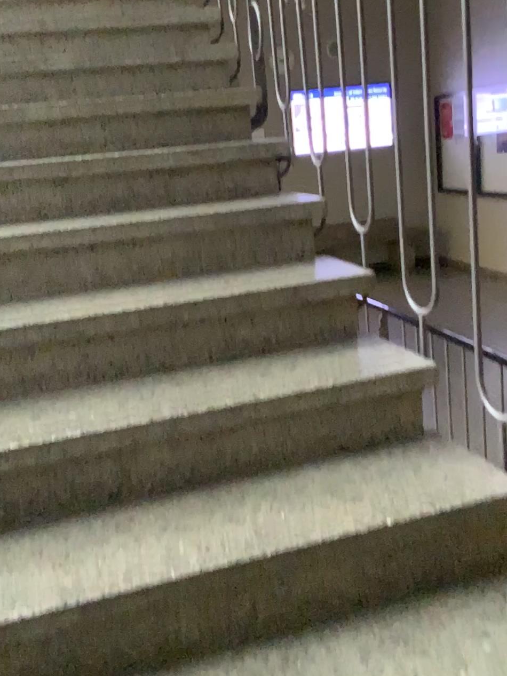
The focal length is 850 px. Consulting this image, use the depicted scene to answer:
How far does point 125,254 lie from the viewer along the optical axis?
212 cm

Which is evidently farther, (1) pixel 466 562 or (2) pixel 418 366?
(2) pixel 418 366

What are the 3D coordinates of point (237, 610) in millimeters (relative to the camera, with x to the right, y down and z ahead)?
(-25, 441, 1386)

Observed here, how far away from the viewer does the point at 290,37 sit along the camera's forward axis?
235 cm

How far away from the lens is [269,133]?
2510 mm

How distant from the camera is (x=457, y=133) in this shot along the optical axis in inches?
62.2

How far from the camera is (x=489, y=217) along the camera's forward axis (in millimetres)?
1570

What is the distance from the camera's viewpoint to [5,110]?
108 inches

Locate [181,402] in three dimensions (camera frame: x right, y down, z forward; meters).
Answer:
(-0.15, 0.13, 1.73)

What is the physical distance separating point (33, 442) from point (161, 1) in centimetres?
238

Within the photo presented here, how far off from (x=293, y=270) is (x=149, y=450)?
72cm

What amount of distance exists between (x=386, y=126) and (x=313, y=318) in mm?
474

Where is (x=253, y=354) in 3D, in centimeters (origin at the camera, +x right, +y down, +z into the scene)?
(0, 4, 193)

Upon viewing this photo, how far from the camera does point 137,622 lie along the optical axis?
1.33m

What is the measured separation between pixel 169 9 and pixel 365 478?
234cm

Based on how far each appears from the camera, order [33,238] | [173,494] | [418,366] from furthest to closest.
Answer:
[33,238], [418,366], [173,494]

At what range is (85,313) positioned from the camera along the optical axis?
1907mm

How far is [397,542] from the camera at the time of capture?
1.44 metres

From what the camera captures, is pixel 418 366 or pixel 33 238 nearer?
pixel 418 366

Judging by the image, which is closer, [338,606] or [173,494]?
[338,606]

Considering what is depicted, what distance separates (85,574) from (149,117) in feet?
5.53

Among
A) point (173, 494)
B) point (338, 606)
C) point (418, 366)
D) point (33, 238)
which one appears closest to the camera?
point (338, 606)

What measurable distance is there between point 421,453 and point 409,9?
0.90m
